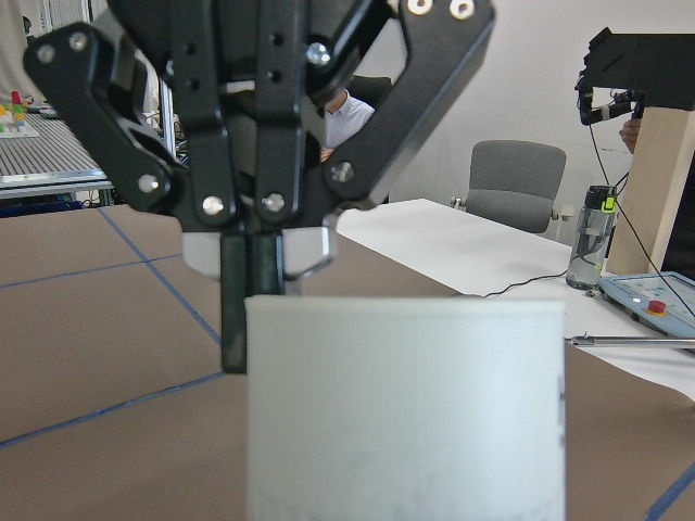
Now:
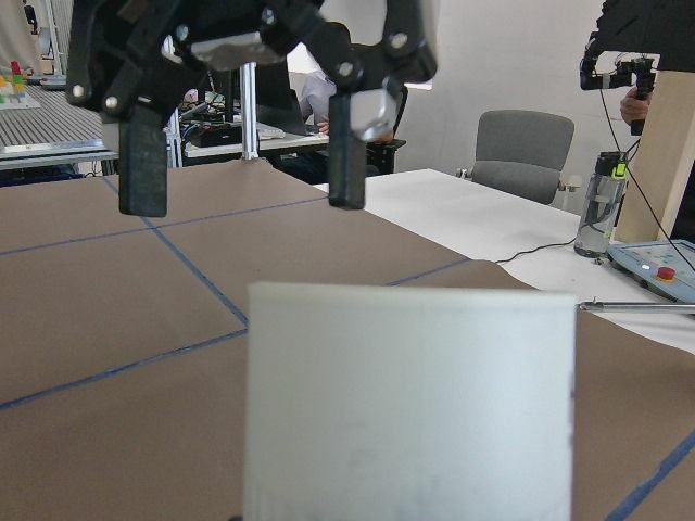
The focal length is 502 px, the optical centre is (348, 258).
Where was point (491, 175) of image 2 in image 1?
[484, 204]
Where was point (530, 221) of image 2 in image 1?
[522, 253]
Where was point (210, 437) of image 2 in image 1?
[196, 482]
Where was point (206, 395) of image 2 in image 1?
[194, 437]
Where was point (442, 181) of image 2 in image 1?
[436, 212]
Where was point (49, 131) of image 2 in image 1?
[46, 161]
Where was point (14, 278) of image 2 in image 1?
[6, 313]
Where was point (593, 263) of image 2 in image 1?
[585, 295]
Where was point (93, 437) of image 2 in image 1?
[79, 482]
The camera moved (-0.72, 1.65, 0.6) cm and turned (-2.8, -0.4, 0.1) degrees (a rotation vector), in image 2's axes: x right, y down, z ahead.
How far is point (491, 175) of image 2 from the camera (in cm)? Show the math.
In image 1: (484, 204)
Lens distortion: small
Without the rotation = (484, 204) rotated by (2.8, 0.4, -0.1) degrees = (489, 179)
Parallax in y = 179 − 175 = 4 px, too small to triangulate
Depth ≈ 247.0 cm
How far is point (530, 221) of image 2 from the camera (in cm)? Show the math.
In image 1: (522, 253)
Lens distortion: small
Without the rotation = (522, 253) rotated by (2.8, 0.4, -0.1) degrees = (526, 228)
Parallax in y = 228 − 221 = 7 px, too small to triangulate
Depth ≈ 134.0 cm
